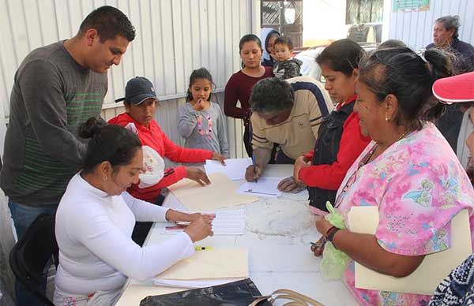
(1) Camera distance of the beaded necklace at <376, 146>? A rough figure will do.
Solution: about 171 cm
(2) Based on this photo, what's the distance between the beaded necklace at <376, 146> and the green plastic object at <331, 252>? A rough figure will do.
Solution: about 36 cm
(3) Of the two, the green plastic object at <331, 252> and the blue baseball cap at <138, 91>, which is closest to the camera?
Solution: the green plastic object
